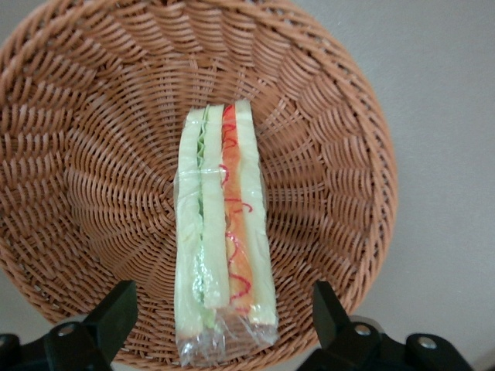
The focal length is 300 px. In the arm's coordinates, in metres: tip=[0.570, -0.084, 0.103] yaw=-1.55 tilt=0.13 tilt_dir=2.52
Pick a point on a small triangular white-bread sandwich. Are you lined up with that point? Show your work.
Small triangular white-bread sandwich: at (223, 240)
Where the gripper would land: (227, 285)
Error right in the picture ≈ -0.001 m
Error up in the picture ≈ 0.028 m
Picture right, in the arm's axes = (cos(yaw), sin(yaw)) = (cos(-1.55), sin(-1.55)) = (0.021, -1.000)
Picture up, in the arm's axes = (-sin(yaw), cos(yaw)) = (1.000, 0.021)
Move = error right × picture right + error up × picture up = -0.001 × (0.021, -1.000) + 0.028 × (1.000, 0.021) = (0.028, 0.002) m
New position = tip + move = (0.570, -0.084) + (0.028, 0.002) = (0.598, -0.082) m
Length of the move = √(0.028² + 0.002²) = 0.028 m
Lined up (within 0.02 m)? 0.028 ≥ 0.02, so no
